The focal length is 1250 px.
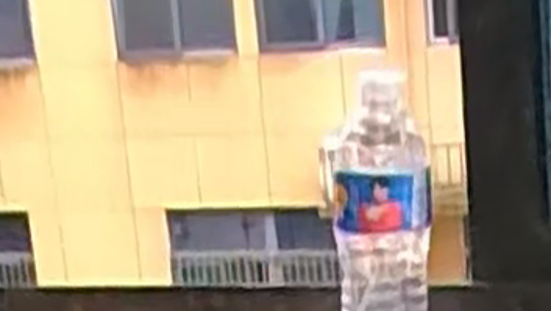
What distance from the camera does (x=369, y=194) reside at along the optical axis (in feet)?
2.693

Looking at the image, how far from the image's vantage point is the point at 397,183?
813 mm

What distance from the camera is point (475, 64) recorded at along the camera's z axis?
847mm

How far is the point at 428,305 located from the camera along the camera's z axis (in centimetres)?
85.8

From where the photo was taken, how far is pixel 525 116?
0.914 metres

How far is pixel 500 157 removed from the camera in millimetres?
952

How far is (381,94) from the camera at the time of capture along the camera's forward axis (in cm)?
82.6

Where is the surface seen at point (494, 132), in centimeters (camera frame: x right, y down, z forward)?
(16.2, -1.8, 92.0)

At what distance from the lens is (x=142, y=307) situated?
3.101 feet

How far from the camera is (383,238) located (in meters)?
0.829

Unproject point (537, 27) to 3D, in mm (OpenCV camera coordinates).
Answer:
(191, -93, 902)

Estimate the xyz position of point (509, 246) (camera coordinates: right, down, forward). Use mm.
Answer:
(197, 76, 1036)
